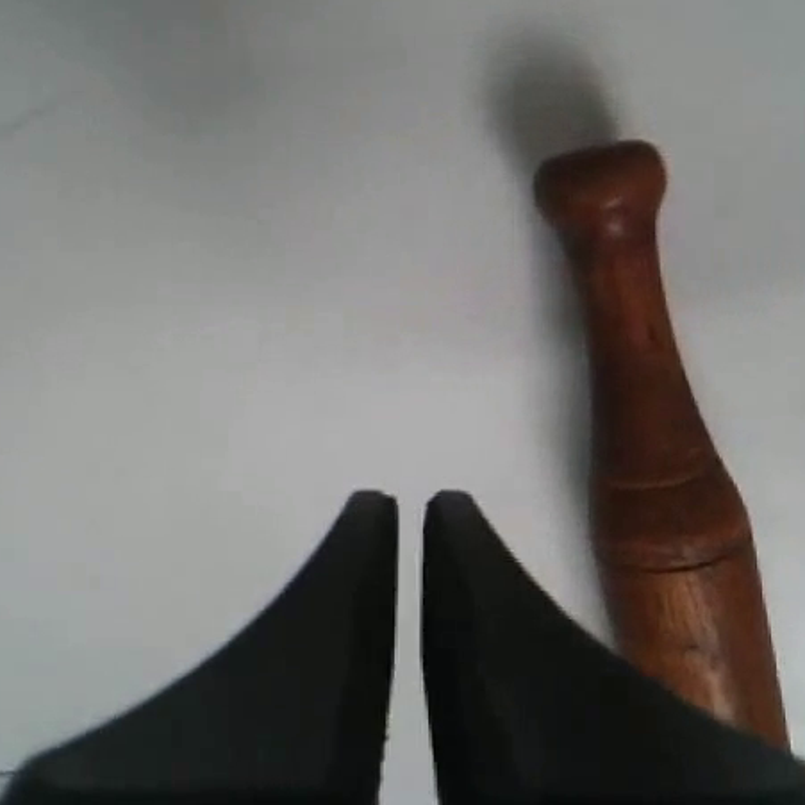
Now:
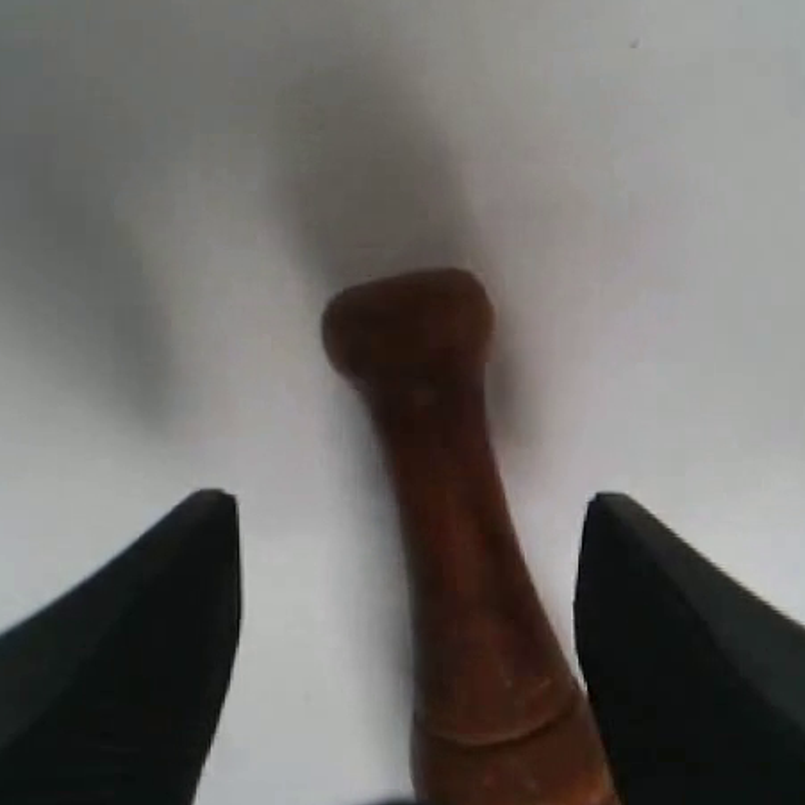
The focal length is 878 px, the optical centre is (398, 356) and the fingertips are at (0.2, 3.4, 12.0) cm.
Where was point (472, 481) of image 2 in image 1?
[645, 292]
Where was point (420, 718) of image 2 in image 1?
[599, 476]
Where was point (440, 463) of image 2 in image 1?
[621, 279]
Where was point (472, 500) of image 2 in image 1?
[644, 308]
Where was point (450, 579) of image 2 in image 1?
[625, 367]
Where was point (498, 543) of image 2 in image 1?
[662, 340]
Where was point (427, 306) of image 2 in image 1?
[618, 165]
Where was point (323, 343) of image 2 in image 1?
[534, 196]
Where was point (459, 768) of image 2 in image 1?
[631, 507]
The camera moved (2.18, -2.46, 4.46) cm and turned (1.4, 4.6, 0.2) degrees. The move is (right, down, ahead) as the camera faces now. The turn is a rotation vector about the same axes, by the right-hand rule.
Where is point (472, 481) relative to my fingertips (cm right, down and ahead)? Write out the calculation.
Same point in image 1: (645, 292)
Lens distortion: small
Without the rotation = (645, 292) rotated by (-1.4, -4.6, -0.2) degrees = (570, 314)
Parallax in y = 314 - 481 = -167 px
Pixels from centre = 314 - 356 = -42 px
Depth = (focal length × move down - pixels from centre × move ahead) / parallax = (878 × (-2.46) - (-42) × 4.46) / (-167) = (-2159.88 - (-187.32)) / (-167) = -1972.56 / (-167) = 11.8 cm
Right of the camera = (x - centre x) × depth / focal length = (472 - 398) × 11.8 / 878 = 1.0 cm
Down from the camera = (y - centre y) × depth / focal length = (481 - 356) × 11.8 / 878 = 1.7 cm
From the fingertips = (right, down, depth) - fingertips = (1.0, 1.7, 11.8) - (0.2, 3.4, 12.0) = (0.8, -1.7, -0.2) cm
Is that point where the fingertips would close? maybe
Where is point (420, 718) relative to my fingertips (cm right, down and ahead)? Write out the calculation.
Same point in image 1: (599, 476)
Lens distortion: small
Without the rotation = (599, 476) rotated by (-1.4, -4.6, -0.2) degrees = (527, 495)
Parallax in y = 495 - 718 = -223 px
Pixels from centre = 495 - 356 = 139 px
Depth = (focal length × move down - pixels from centre × move ahead) / parallax = (878 × (-2.46) - 139 × 4.46) / (-223) = (-2159.88 - 619.94) / (-223) = -2779.82 / (-223) = 12.5 cm
Right of the camera = (x - centre x) × depth / focal length = (420 - 398) × 12.5 / 878 = 0.3 cm
Down from the camera = (y - centre y) × depth / focal length = (718 - 356) × 12.5 / 878 = 5.2 cm
From the fingertips = (right, down, depth) - fingertips = (0.3, 5.2, 12.5) - (0.2, 3.4, 12.0) = (0.1, 1.8, 0.5) cm
Is that point where the fingertips would close? maybe
